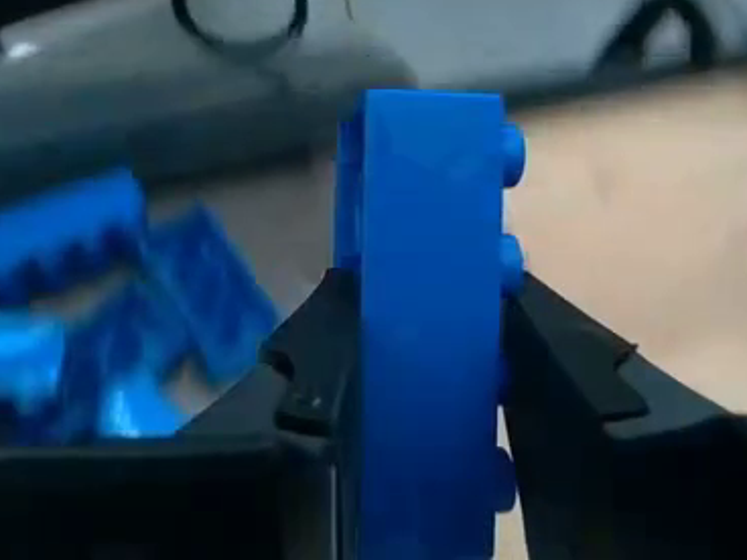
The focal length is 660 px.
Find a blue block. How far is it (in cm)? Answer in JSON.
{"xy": [49, 242], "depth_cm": 23.9}
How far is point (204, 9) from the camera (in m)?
1.494
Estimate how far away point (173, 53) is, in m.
1.429
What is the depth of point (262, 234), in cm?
30.1
